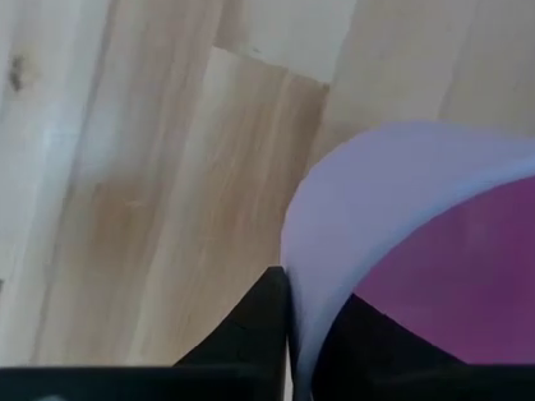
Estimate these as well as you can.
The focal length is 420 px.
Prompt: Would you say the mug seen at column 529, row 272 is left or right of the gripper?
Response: right

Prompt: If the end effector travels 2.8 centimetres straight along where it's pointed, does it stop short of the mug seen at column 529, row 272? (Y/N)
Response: N

